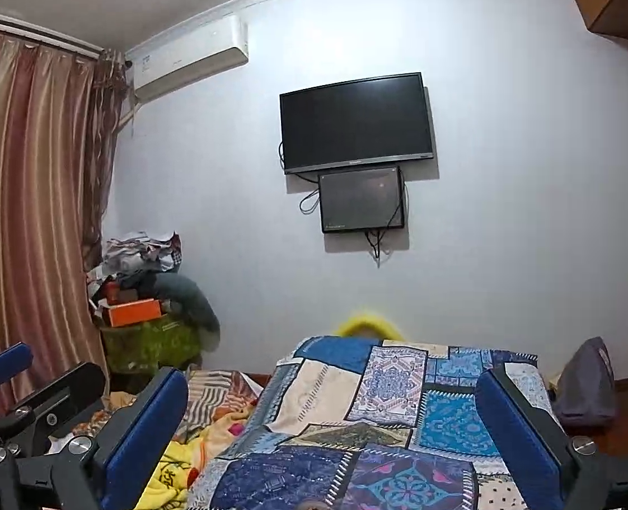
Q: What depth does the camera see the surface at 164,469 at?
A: Somewhere near 562 mm.
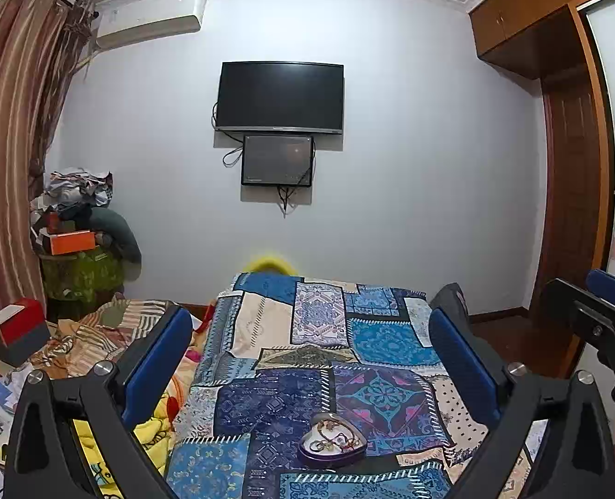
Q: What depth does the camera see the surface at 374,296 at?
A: Somewhere near 1010 mm.
